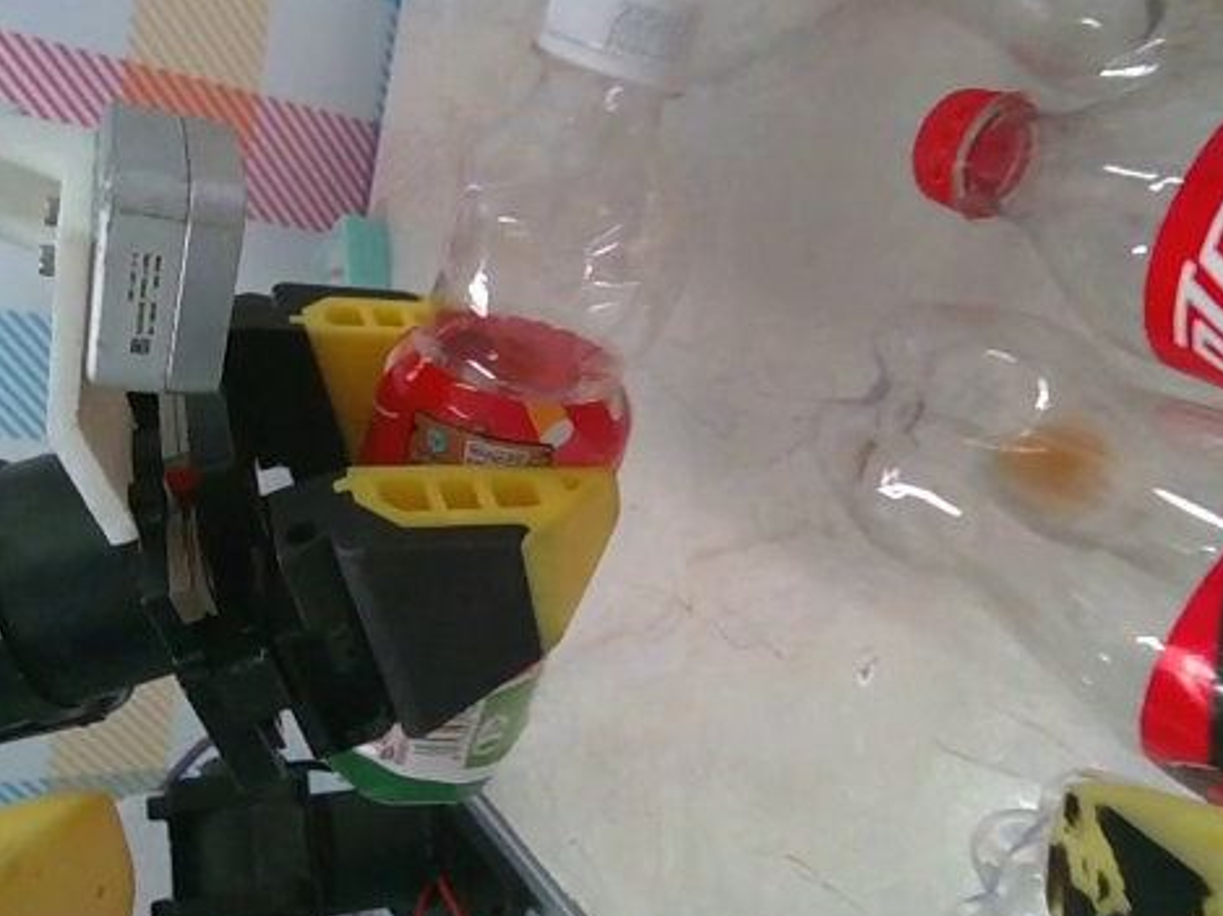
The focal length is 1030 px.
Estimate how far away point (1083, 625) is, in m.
0.261
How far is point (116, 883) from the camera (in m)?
0.092
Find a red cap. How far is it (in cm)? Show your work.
Location: (973, 150)
Edges: (925, 124), (1025, 169)
Apparent size = √((1025 - 925)² + (169 - 124)²) = 110 px
True size ≈ 2.8 cm
Depth = focal length · true size / apparent size = 1030 · 2.8 / 110 = 26.2 cm
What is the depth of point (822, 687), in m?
0.333
